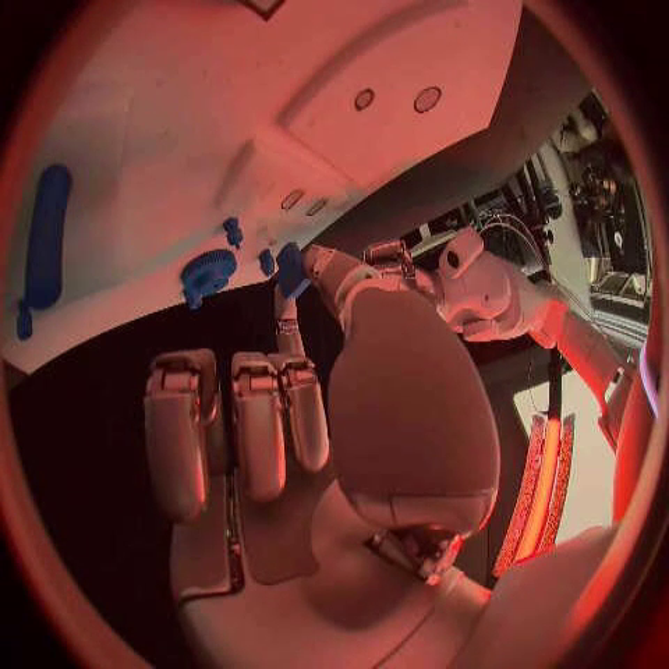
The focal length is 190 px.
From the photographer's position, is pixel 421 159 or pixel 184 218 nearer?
pixel 184 218

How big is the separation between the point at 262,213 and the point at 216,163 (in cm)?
6.3

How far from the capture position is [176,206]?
0.086 m

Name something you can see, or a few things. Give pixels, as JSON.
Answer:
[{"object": "board", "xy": [167, 126]}, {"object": "long blue bar", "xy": [48, 234]}]

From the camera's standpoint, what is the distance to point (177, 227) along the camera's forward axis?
102mm

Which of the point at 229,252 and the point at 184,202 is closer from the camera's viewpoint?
the point at 184,202

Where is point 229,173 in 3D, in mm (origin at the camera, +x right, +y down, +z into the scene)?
(-62, -79, 91)

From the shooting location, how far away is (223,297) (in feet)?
0.930

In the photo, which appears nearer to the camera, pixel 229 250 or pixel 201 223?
pixel 201 223

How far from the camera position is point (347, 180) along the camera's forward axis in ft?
0.500

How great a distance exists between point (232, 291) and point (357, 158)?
26.1 centimetres

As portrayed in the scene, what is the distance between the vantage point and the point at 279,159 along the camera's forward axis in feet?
0.317

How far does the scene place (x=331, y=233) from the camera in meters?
0.283

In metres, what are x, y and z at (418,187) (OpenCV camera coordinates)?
(0.135, -0.175, 0.233)

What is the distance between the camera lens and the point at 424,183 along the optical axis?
0.734 ft

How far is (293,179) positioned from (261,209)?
0.034 m

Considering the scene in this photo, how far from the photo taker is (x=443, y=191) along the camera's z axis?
0.915ft

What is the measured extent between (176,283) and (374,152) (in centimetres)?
21.9
